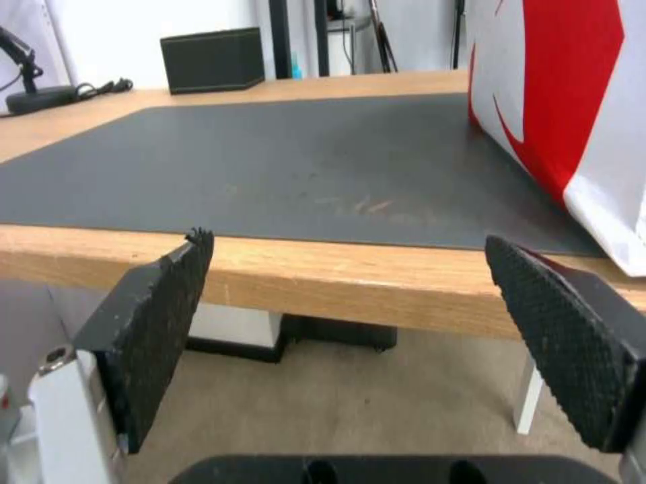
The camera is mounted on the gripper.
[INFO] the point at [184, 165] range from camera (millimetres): 378
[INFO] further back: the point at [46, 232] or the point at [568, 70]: point at [46, 232]
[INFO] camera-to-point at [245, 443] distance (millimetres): 1026
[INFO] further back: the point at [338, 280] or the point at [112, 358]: point at [338, 280]
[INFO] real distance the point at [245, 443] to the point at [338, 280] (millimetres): 973
